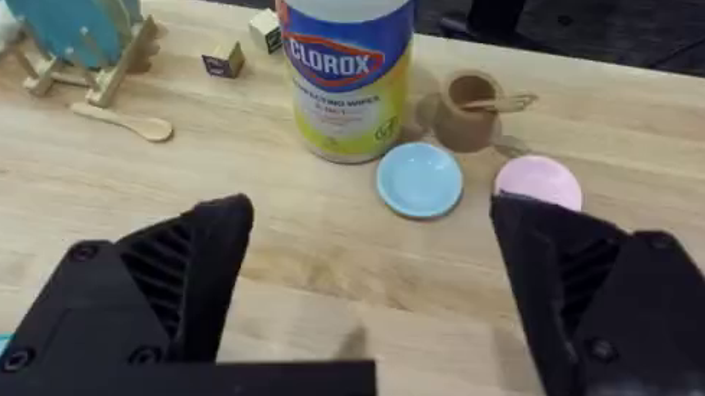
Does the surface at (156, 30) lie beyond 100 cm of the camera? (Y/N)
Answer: N.
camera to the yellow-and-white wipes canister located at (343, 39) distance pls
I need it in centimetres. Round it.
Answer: 36 cm.
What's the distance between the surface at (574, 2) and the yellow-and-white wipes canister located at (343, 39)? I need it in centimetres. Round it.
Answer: 180 cm.
